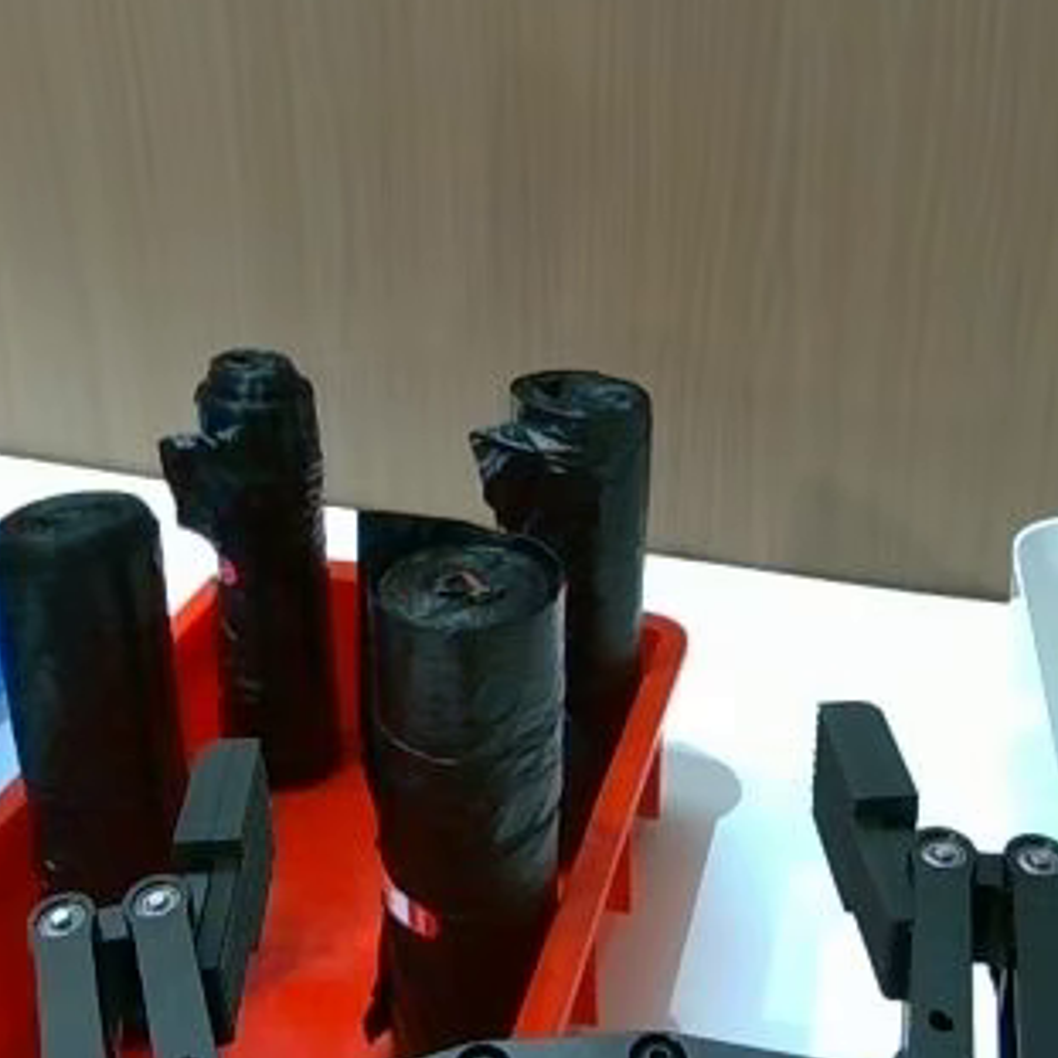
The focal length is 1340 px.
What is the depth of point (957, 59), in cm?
53.5
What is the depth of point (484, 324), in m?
0.645
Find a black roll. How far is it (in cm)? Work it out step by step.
Position in the image: (76, 563)
Edge pixels: (10, 707), (176, 688)
Span in the image = sqrt((176 - 10)^2 + (707 - 688)^2) = 167 px
Real span: about 4.2 cm
Depth = focal length * real span / span in the image = 1340 * 4.2 / 167 = 33.7 cm
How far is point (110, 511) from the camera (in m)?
0.349
